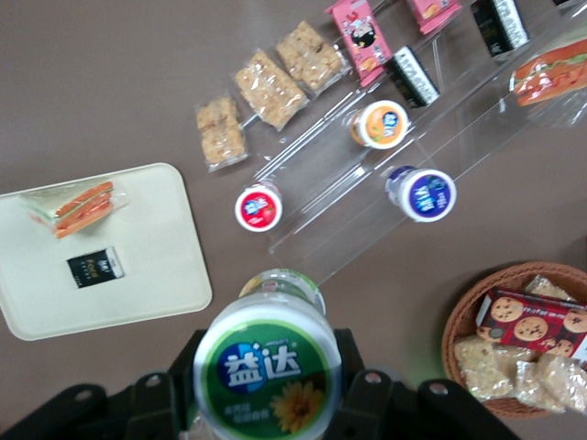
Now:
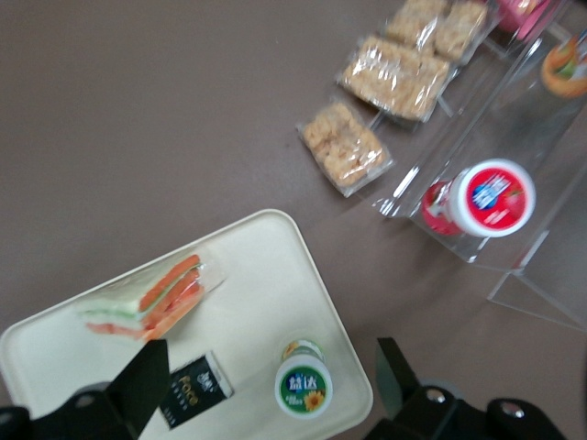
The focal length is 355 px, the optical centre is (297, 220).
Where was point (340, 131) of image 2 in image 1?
[219, 122]
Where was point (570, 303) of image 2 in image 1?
[354, 271]
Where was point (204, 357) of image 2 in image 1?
[105, 250]
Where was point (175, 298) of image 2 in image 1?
[86, 211]
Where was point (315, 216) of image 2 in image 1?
[197, 175]
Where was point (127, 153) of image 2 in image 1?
[66, 94]
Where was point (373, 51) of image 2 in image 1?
[258, 65]
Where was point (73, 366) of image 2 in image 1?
[18, 235]
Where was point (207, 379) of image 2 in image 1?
[105, 264]
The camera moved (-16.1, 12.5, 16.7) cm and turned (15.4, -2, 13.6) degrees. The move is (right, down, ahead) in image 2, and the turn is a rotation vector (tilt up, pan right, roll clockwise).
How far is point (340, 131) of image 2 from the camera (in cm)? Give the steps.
In image 1: (219, 122)
Lens distortion: small
Without the rotation = (219, 122) rotated by (-15.4, 2, -13.6) degrees = (225, 238)
Disparity in x = 225 - 340 = -115 px
Pixels from centre = 225 - 297 = -72 px
Depth = (focal length * move right - pixels from centre * move ahead) / disparity = (355 * (-16.1) - (-72) * 16.7) / (-115) = (-5715.5 - (-1202.4)) / (-115) = -4513.1 / (-115) = 39.2 cm
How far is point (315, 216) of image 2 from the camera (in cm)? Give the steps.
In image 1: (197, 175)
Lens distortion: small
Without the rotation = (197, 175) rotated by (-15.4, 2, -13.6) degrees = (213, 294)
Disparity in x = 213 - 315 = -102 px
Pixels from centre = 213 - 297 = -84 px
Depth = (focal length * move right - pixels from centre * move ahead) / disparity = (355 * (-16.1) - (-84) * 16.7) / (-102) = (-5715.5 - (-1402.8)) / (-102) = -4312.7 / (-102) = 42.3 cm
